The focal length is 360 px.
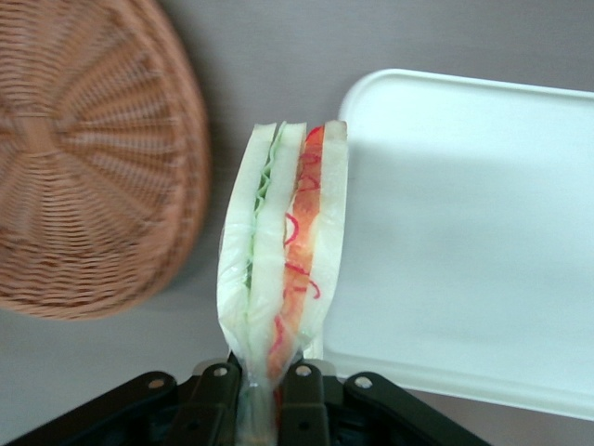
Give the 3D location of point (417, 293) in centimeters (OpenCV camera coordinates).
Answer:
(10.0, 5.6, 30.6)

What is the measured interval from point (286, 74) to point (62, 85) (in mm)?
166

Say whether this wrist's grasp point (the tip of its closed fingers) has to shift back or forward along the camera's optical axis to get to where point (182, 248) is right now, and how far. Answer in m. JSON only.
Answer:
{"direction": "forward", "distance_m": 0.091}

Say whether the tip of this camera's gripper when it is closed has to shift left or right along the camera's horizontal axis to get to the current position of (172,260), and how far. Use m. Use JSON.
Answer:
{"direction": "left", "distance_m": 0.080}

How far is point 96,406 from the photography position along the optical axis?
0.099 meters

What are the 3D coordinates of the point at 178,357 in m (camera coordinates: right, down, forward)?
(-0.123, 0.132, 0.365)

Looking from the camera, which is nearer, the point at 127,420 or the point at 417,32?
the point at 127,420

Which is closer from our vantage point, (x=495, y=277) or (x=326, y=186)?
(x=326, y=186)

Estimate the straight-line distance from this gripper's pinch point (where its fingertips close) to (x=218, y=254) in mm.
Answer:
160

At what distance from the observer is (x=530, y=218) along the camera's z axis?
0.272 meters

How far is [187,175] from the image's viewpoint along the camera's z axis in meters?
0.236

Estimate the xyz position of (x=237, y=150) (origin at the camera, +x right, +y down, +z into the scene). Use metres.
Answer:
(-0.048, -0.059, 0.278)

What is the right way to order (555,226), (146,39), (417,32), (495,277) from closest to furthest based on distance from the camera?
1. (146,39)
2. (417,32)
3. (555,226)
4. (495,277)

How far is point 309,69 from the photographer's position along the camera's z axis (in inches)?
9.96

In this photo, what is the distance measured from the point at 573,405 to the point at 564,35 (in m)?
0.312

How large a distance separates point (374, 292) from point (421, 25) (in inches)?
8.01

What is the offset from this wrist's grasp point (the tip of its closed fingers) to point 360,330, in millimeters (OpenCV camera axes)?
(67, 40, 162)

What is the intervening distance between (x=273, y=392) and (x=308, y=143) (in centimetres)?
10.0

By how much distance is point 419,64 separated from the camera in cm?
24.4

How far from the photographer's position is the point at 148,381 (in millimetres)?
109

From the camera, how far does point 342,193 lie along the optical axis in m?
0.138

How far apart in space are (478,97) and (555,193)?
0.094 meters

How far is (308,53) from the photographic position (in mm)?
250

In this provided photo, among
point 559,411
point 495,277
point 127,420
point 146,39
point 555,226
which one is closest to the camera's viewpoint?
point 127,420

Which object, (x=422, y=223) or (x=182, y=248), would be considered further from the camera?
(x=422, y=223)

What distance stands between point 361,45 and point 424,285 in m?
0.193

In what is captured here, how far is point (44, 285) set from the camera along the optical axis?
0.307 meters
